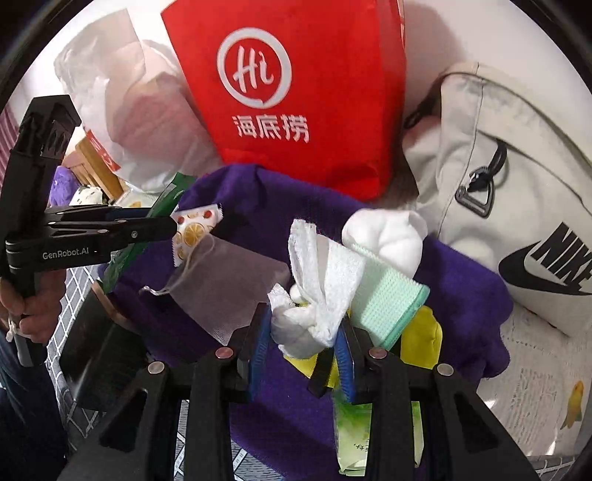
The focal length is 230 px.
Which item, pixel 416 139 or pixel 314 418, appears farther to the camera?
pixel 416 139

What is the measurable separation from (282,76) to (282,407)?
0.263 meters

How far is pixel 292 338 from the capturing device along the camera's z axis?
0.119 metres

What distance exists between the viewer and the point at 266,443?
12.3 cm

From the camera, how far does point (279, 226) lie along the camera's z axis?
24.0cm

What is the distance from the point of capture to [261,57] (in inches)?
5.43

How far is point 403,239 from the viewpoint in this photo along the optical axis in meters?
0.131

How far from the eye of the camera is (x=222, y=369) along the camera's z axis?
6.8 centimetres

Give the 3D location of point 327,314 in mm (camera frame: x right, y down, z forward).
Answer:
(13, 31, 110)

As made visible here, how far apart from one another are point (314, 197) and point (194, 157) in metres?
0.202

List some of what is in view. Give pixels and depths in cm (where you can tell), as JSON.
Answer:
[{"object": "purple cloth", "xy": [463, 296], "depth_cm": 14.9}, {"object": "clear mesh pouch", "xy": [229, 285]}, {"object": "crumpled white tissue", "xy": [318, 292], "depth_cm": 11.7}, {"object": "dark book", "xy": [96, 348]}, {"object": "mint cuff", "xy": [390, 298], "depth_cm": 9.8}, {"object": "green wipes pack", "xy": [355, 440], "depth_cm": 9.5}]

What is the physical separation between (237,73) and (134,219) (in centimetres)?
16.0

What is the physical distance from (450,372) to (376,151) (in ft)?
0.576

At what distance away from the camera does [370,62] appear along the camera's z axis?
0.113m

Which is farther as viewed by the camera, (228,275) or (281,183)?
(281,183)

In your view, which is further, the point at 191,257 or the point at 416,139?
the point at 191,257

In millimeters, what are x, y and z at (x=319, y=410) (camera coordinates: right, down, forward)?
(13, 115, 135)

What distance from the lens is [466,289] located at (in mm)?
148
